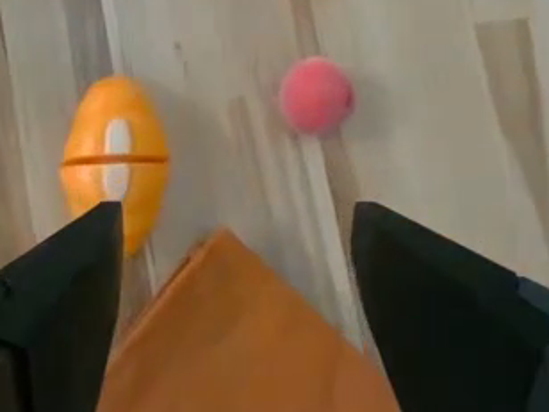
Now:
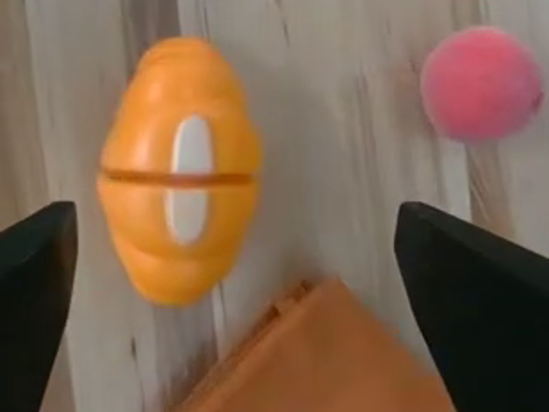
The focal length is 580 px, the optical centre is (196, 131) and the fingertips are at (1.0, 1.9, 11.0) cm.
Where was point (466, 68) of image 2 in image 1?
[307, 84]
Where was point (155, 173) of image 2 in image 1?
[94, 156]
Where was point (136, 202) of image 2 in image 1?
[83, 177]
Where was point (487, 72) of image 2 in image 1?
[321, 85]
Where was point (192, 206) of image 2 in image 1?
[119, 175]
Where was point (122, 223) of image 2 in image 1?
[74, 194]
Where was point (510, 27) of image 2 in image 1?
[338, 58]
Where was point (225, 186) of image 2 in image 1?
[141, 163]
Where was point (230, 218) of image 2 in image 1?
[147, 184]
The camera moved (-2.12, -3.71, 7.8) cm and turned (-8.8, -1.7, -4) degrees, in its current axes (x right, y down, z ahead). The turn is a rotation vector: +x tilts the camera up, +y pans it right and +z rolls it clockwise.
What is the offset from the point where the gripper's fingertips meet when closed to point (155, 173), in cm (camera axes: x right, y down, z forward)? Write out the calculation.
In image 1: (94, 156)
Lens distortion: small
Corrected for the turn = (94, 156) rotated by (8.8, 1.7, 4) degrees = (113, 60)
Shift in y = 60 - 173 = -113 px
Pixels from centre = 60 - 131 = -71 px
Depth = (focal length * move down - pixels from centre * move ahead) / shift = (580 * (-3.71) - (-71) * 7.8) / (-113) = (-2151.8 - (-553.8)) / (-113) = -1598 / (-113) = 14.1 cm
Right of the camera = (x - centre x) * depth / focal length = (155 - 196) * 14.1 / 580 = -1.0 cm
Down from the camera = (y - centre y) * depth / focal length = (173 - 131) * 14.1 / 580 = 1.0 cm
From the fingertips = (right, down, depth) - fingertips = (-1.0, 1.0, 14.1) - (1.0, 1.9, 11.0) = (-2.0, -0.9, 3.1) cm
Between the fingers? no
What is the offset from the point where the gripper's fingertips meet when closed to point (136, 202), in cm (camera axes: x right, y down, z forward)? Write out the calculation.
In image 1: (83, 177)
Lens distortion: small
Corrected for the turn = (83, 177) rotated by (8.8, 1.7, 4) degrees = (101, 80)
Shift in y = 80 - 202 = -122 px
Pixels from centre = 80 - 131 = -51 px
Depth = (focal length * move down - pixels from centre * move ahead) / shift = (580 * (-3.71) - (-51) * 7.8) / (-122) = (-2151.8 - (-397.8)) / (-122) = -1754 / (-122) = 14.4 cm
Right of the camera = (x - centre x) * depth / focal length = (136 - 196) * 14.4 / 580 = -1.5 cm
Down from the camera = (y - centre y) * depth / focal length = (202 - 131) * 14.4 / 580 = 1.8 cm
From the fingertips = (right, down, depth) - fingertips = (-1.5, 1.8, 14.4) - (1.0, 1.9, 11.0) = (-2.5, -0.1, 3.4) cm
Between the fingers? no
